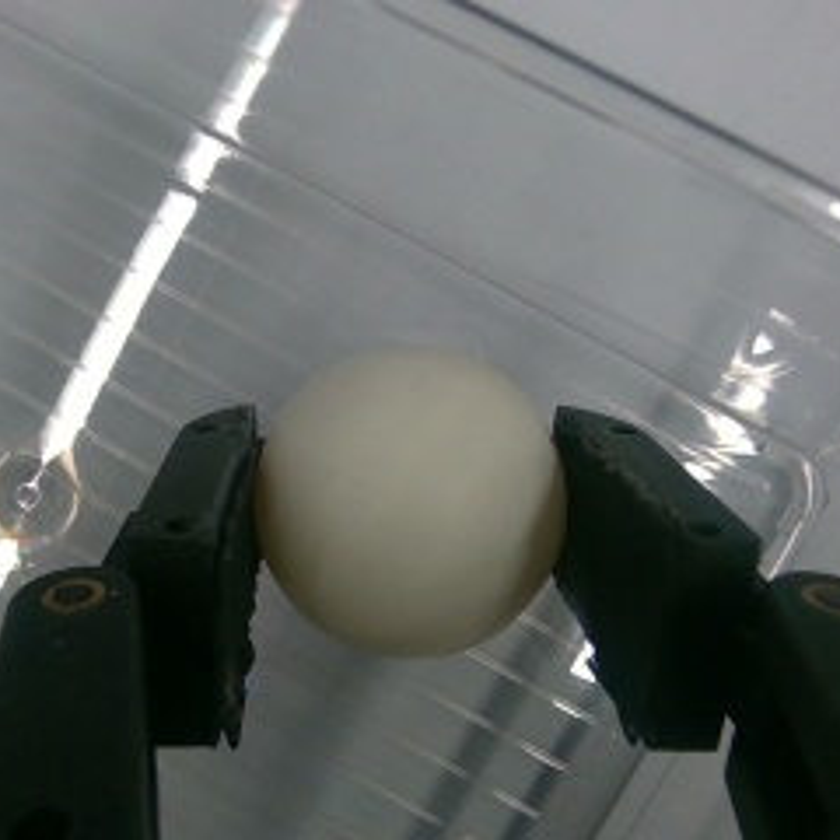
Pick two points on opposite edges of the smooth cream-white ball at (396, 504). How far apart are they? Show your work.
Real size ≈ 3.2 cm
Endpoints: (260, 504), (561, 504)
Size in pixels = 561 - 260 = 301 px
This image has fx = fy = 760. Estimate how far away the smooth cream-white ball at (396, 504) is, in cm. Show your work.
Depth = focal length · real size / size in pixels = 760 · 3.2 / 301 = 8.1 cm
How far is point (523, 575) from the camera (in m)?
0.08
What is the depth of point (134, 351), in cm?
14.6
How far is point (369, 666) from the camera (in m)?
0.14
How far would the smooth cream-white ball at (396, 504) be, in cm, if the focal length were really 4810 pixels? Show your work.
Depth = focal length · real size / size in pixels = 4810 · 3.2 / 301 = 51.1 cm
